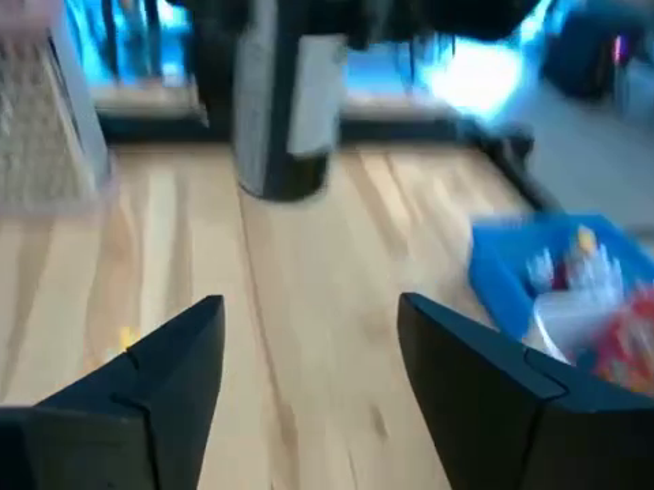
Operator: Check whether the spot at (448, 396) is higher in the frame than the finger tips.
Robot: No.
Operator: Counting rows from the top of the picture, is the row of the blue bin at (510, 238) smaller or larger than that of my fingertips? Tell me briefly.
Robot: The row number is smaller for the blue bin at (510, 238).
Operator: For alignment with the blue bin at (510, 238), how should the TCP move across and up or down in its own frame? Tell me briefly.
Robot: The gripper should go 0.207 m right and 0.087 m down.
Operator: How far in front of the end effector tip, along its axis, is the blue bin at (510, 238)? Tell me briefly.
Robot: 0.297 m forward.
